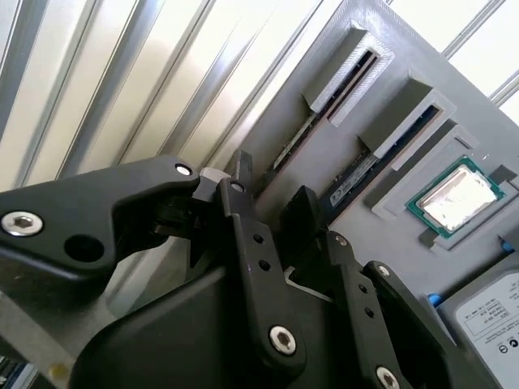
The square chip has a width of 3.7 cm.
From the viewpoint of this photo, the square chip is 16.1 cm away.
